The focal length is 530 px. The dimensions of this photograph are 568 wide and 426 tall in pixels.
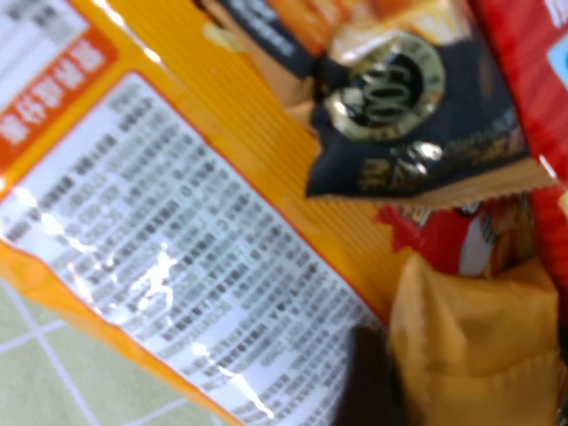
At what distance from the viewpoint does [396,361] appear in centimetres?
10.6

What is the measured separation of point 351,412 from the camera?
0.082m

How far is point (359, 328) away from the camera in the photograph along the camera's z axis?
113 mm

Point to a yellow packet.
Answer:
(476, 351)
